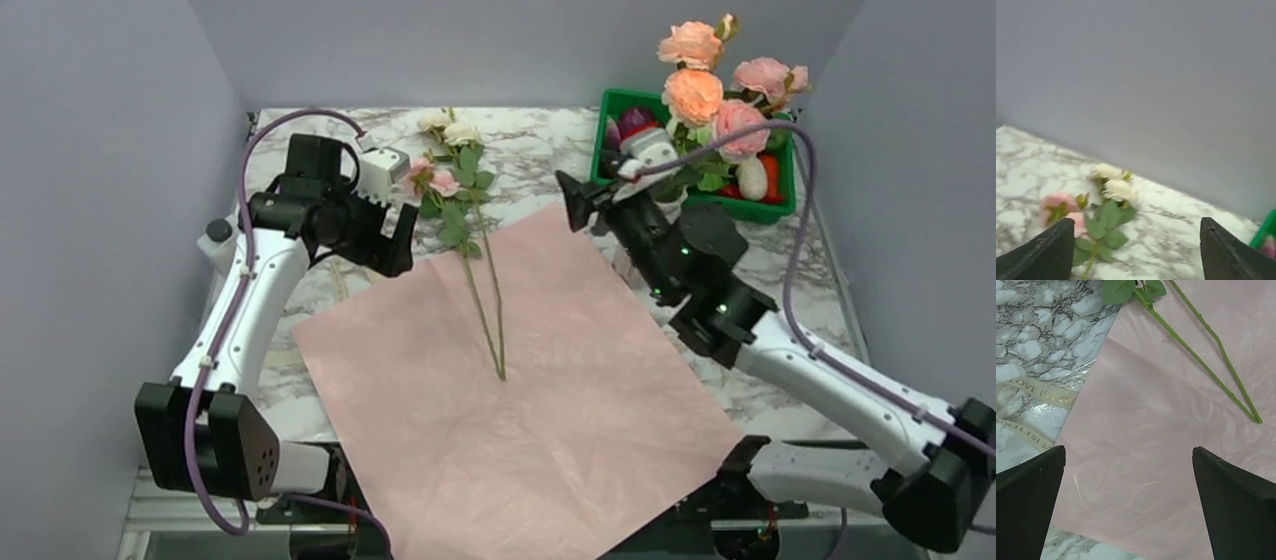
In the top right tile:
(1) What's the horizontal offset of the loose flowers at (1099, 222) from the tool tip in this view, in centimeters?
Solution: Left: 8.2 centimeters.
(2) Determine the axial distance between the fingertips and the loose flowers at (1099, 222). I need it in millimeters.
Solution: Around 242 millimeters.
